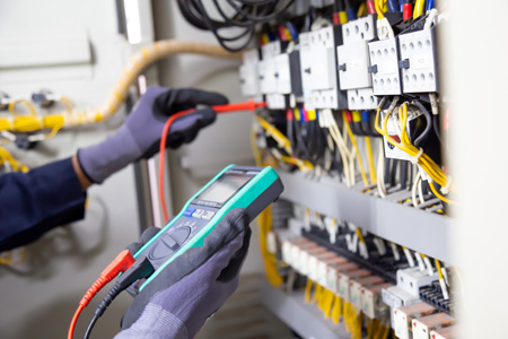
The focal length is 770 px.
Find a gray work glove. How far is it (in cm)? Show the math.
Location: (149, 129)
Edges: (82, 168), (216, 93)
Size in the image = √((216 - 82)² + (168 - 93)²) = 154 px
True size ≈ 21.2 cm
Distance = focal length · true size / size in the image = 770 · 21.2 / 154 = 106.0 cm
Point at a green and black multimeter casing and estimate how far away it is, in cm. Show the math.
Location: (211, 213)
Edges: (130, 290), (272, 168)
Size in the image = √((272 - 130)² + (290 - 168)²) = 187 px
True size ≈ 19.8 cm
Distance = focal length · true size / size in the image = 770 · 19.8 / 187 = 81.5 cm
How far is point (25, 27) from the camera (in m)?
1.14
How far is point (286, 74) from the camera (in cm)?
104.4
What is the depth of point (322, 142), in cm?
106.6
